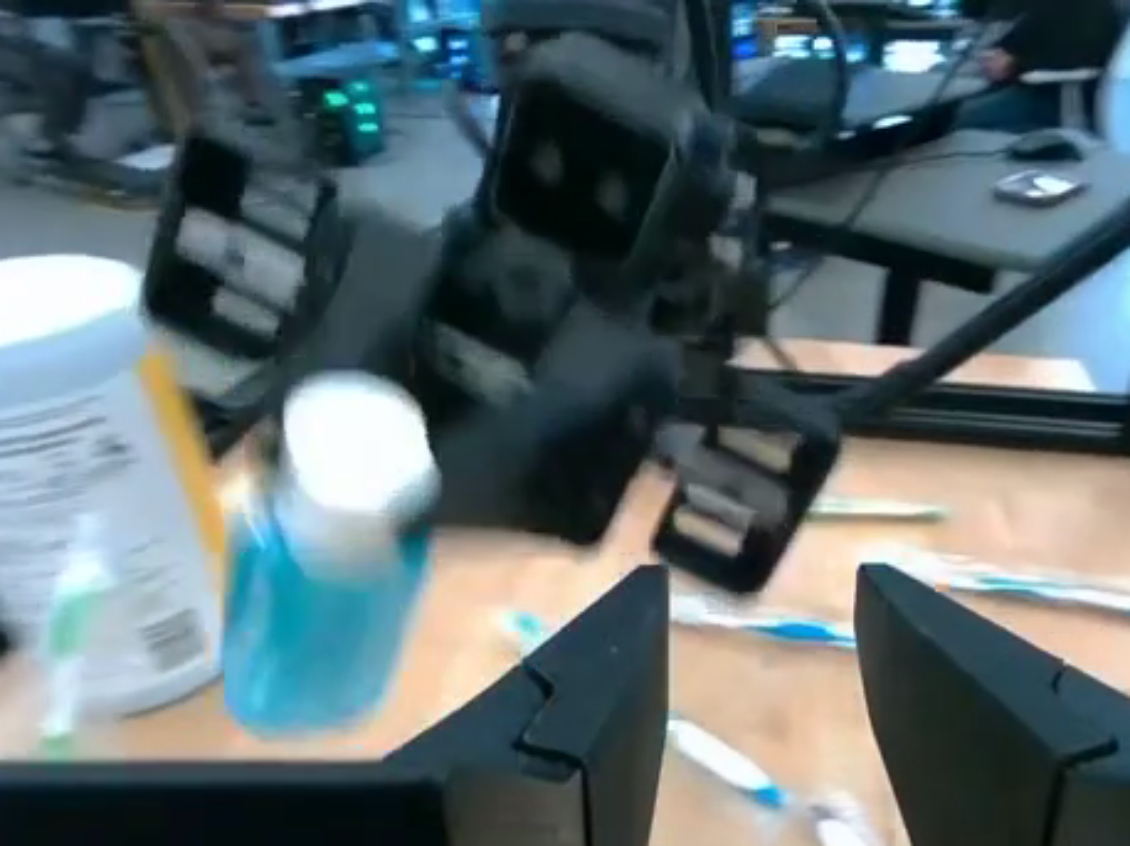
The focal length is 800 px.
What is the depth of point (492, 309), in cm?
18.9
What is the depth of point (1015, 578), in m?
0.50
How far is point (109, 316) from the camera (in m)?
0.34
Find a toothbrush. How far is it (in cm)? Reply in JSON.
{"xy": [692, 612], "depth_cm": 47.9}
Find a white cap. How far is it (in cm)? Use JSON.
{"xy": [358, 464], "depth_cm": 13.0}
